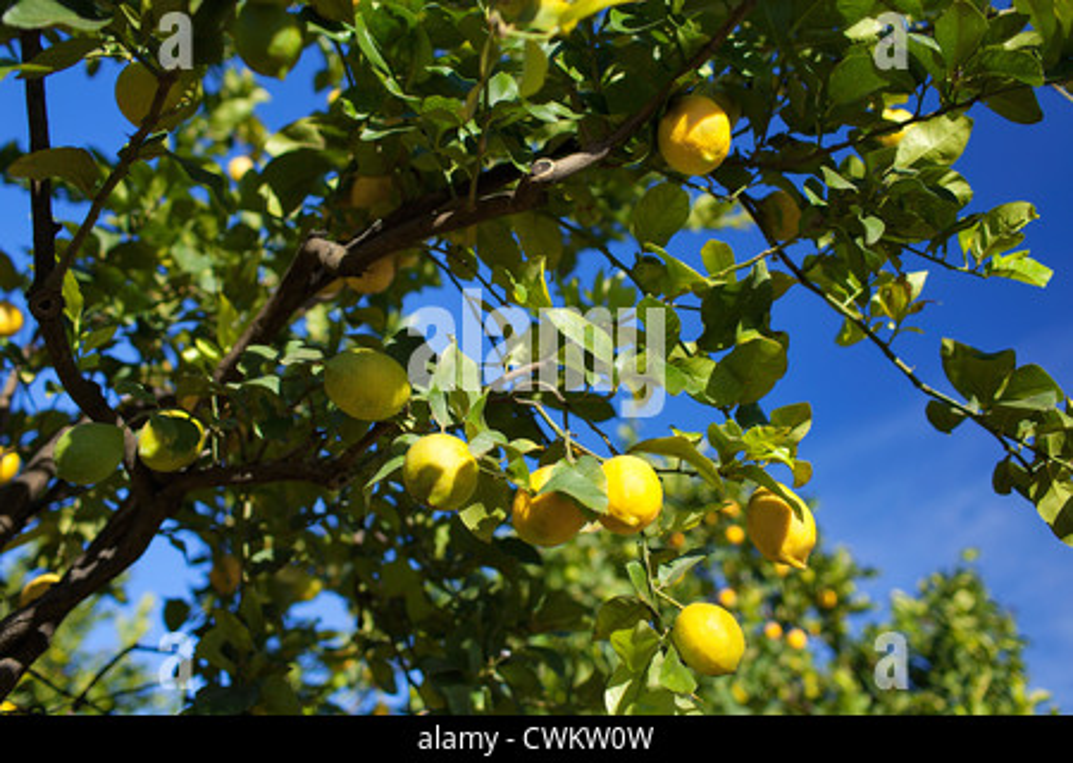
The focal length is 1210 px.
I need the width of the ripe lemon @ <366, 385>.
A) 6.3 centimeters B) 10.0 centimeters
A
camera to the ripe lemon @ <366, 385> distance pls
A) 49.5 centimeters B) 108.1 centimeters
B
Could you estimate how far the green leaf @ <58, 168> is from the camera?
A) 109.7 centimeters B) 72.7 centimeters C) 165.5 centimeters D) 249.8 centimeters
A
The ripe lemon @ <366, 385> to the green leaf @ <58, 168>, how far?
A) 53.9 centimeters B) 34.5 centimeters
B
